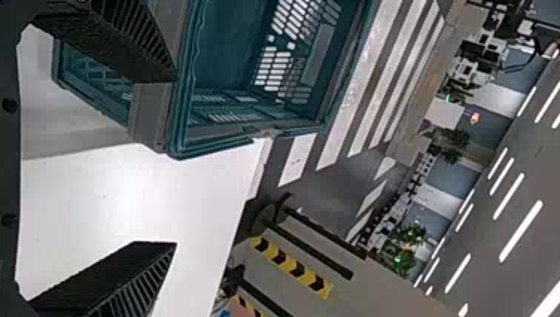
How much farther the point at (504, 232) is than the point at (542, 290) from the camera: 2.53 meters.
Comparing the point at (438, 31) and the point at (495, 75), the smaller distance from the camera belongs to the point at (438, 31).
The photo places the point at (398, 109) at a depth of 5.55 meters.
